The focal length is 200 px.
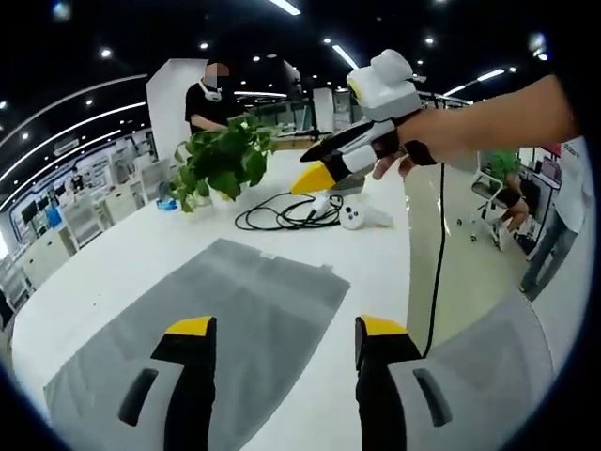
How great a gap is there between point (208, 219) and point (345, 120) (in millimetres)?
6484

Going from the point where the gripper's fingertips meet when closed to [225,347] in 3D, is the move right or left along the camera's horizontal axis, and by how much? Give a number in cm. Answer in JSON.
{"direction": "left", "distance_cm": 9.4}

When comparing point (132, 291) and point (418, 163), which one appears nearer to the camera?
point (418, 163)

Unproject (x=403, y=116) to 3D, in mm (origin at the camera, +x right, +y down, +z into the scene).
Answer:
(118, -121, 165)

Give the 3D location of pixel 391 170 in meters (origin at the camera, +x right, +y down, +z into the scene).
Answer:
(0.495, -0.299, 0.897)

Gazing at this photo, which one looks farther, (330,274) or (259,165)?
(259,165)

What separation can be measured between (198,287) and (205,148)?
1.254 ft

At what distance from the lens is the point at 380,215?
17.82 inches

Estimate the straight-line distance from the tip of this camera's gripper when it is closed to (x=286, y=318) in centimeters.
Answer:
17.4

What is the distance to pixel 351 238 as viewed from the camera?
1.445ft

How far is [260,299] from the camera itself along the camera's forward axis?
0.32 metres

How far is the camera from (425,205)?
2.32 m

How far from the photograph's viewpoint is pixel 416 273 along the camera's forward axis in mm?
1384

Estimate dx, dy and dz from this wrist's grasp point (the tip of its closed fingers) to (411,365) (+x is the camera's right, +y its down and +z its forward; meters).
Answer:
(0.050, 0.004, -0.069)

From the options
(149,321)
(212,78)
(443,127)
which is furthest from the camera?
(212,78)

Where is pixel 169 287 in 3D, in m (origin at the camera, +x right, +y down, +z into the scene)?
(-0.262, 0.122, 0.349)

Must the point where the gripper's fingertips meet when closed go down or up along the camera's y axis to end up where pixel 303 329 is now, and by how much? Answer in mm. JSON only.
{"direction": "down", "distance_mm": 91}

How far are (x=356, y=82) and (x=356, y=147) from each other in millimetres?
76

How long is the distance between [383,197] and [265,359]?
1.930 ft

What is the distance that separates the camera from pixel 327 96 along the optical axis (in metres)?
5.22

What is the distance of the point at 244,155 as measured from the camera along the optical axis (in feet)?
1.76

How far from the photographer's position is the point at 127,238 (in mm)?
570

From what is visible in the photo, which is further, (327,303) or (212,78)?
(212,78)

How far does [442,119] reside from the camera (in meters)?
0.14

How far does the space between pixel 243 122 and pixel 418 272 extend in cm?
162.1

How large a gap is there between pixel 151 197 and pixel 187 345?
2.77m

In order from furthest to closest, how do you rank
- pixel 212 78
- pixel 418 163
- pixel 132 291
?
pixel 212 78 → pixel 132 291 → pixel 418 163
